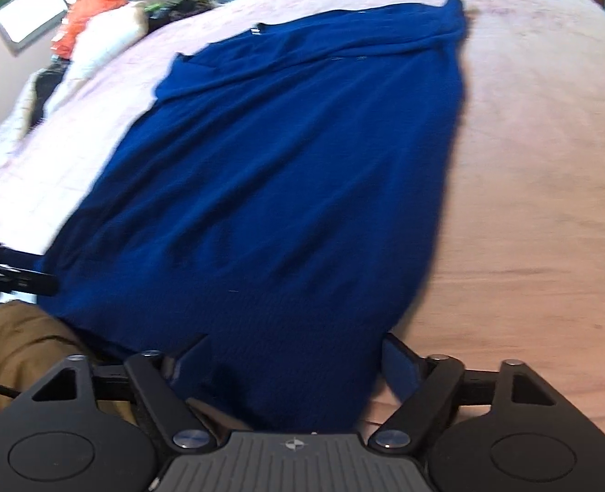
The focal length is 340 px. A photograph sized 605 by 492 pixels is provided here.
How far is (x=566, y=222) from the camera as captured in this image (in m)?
0.160

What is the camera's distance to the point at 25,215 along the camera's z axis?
407mm

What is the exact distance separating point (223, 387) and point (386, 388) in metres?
0.075

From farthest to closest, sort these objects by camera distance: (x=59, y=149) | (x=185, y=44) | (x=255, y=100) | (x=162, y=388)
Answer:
(x=185, y=44), (x=59, y=149), (x=255, y=100), (x=162, y=388)

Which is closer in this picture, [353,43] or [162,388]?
[162,388]

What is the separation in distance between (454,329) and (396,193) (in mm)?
88

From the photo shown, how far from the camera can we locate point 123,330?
17.8 cm

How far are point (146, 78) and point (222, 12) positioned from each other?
1.238ft

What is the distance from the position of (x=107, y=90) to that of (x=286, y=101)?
22.94 inches

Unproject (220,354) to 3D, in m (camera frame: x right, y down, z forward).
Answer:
(-0.042, 0.056, 0.168)

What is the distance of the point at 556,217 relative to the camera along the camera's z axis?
164mm

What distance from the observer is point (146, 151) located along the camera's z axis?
31.6 cm

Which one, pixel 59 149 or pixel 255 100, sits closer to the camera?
pixel 255 100

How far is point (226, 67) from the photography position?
1.314ft

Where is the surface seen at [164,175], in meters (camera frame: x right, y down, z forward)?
(-0.125, -0.065, 0.290)

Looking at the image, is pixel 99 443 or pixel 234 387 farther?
pixel 234 387

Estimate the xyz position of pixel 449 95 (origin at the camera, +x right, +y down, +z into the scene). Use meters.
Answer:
(0.123, -0.126, 0.249)

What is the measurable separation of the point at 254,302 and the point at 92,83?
92.5 cm

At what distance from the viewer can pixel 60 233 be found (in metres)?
0.284

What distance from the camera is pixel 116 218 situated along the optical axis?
0.879 feet

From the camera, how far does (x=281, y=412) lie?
0.134 metres

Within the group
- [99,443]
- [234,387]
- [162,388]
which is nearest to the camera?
[99,443]

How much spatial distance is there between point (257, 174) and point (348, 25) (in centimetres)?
28.0
